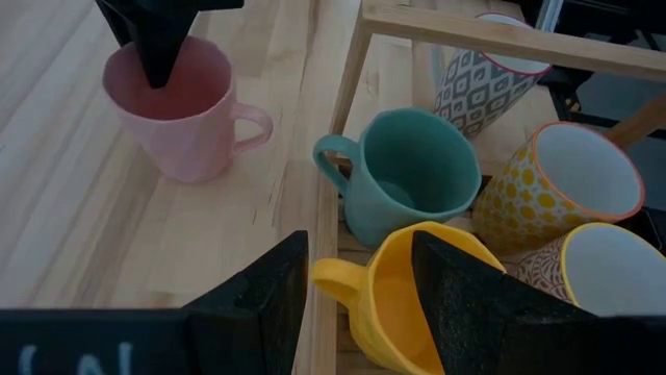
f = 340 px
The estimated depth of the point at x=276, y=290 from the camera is 0.07 m.
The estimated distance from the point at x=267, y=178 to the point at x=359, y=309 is 0.16 m.
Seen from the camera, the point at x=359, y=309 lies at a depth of 0.21 m.
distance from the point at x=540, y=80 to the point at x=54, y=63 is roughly 0.58 m
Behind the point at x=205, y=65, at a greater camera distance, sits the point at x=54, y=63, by 0.08 m.
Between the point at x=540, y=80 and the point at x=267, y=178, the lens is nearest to the point at x=267, y=178.
